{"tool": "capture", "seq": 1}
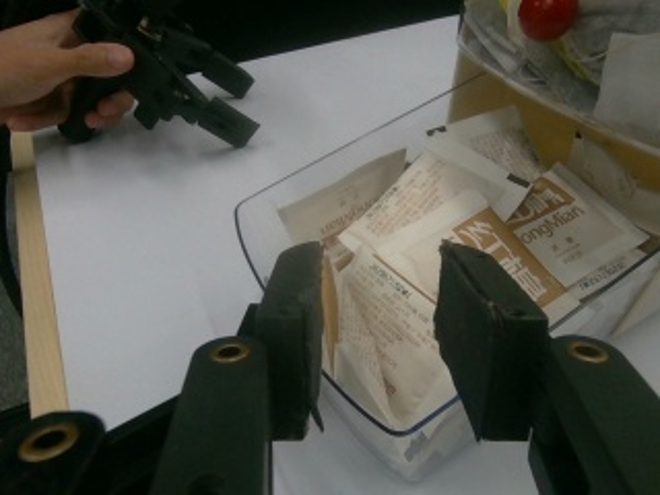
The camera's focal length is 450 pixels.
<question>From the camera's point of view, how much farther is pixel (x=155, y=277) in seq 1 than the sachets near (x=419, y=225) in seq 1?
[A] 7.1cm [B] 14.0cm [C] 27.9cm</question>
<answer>A</answer>
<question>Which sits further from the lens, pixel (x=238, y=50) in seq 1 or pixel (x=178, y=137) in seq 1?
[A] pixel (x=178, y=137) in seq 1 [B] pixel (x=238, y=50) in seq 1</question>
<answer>B</answer>
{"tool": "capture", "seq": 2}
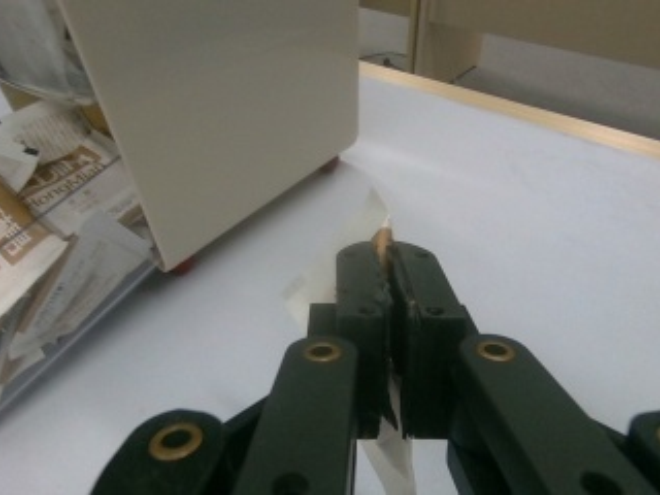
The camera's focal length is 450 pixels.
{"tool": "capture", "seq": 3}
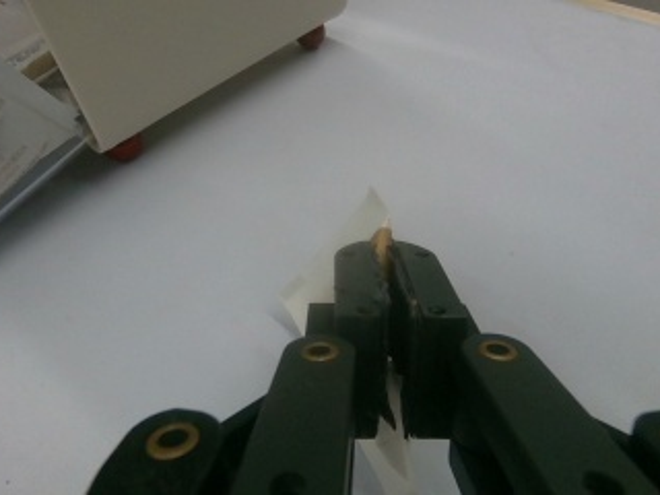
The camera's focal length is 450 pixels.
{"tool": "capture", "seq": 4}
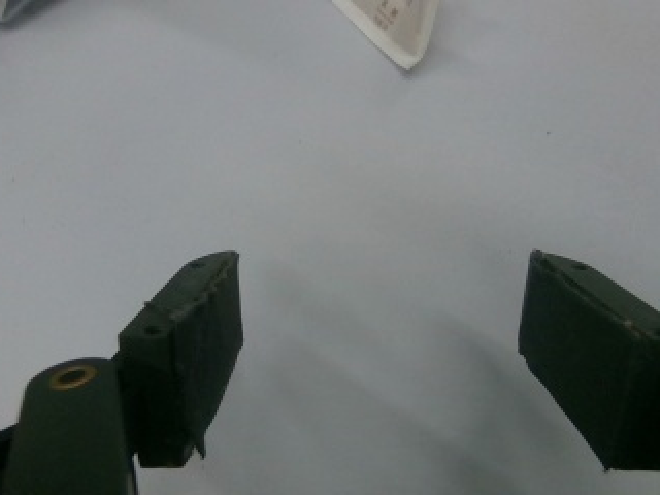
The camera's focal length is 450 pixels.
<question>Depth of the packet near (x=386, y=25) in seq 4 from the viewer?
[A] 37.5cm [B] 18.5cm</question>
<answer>B</answer>
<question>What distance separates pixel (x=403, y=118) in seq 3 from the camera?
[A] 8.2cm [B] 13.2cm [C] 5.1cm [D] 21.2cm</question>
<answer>D</answer>
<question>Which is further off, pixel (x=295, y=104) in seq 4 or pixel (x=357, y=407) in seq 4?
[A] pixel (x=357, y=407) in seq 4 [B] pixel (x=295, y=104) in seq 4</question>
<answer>B</answer>
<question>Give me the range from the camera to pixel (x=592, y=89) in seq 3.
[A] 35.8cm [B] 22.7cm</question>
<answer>B</answer>
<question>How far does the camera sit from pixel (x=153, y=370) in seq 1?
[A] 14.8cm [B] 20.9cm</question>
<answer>B</answer>
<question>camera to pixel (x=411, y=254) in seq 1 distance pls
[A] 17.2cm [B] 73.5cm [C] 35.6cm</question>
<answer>A</answer>
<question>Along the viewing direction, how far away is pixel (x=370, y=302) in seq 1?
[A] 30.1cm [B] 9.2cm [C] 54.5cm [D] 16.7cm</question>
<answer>D</answer>
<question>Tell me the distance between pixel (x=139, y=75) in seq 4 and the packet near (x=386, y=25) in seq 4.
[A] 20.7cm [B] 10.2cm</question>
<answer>B</answer>
